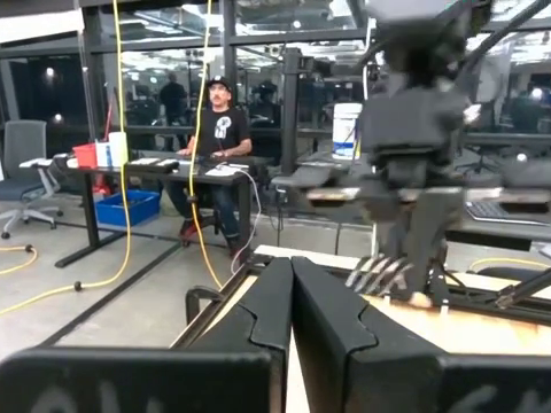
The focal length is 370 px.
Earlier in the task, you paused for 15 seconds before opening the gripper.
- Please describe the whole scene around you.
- Your black gripper fingers reach over a light-coloured work surface, with dark, blurry machinery on the right. Behind it, a person in a black cap and T-shirt sits at a desk with a blue bin beneath it. Yellow cables hang down and run across the grey floor, and large dark windows reflect the lit room.
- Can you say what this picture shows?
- It shows a workspace with black gripper fingers in the foreground, blurred dark robotic equipment on the right, and a person sitting at a desk in front of large windows.
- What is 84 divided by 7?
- 12
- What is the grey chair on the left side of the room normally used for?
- It is normally used for sitting on, usually while working at a desk.
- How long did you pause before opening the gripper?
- 15 seconds
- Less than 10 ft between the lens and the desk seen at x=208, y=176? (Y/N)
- Y
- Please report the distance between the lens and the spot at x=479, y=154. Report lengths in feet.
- ~11.0 ft
